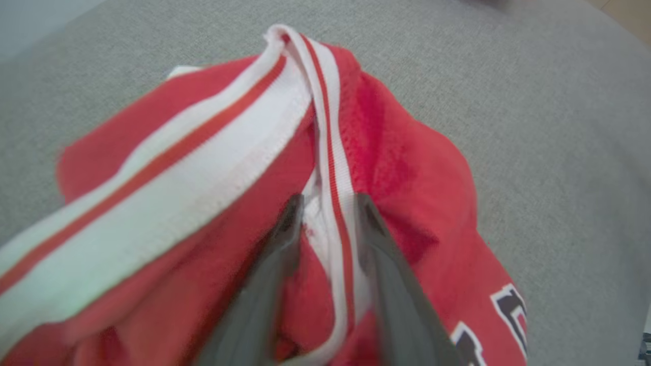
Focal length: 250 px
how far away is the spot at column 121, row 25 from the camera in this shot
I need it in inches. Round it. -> 6 inches
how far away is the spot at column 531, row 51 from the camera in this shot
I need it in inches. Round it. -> 7 inches
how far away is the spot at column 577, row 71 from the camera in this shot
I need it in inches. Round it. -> 8 inches
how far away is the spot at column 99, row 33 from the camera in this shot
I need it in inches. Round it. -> 6 inches
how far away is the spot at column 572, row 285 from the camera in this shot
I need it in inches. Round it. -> 5 inches
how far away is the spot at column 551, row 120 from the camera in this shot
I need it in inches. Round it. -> 7 inches
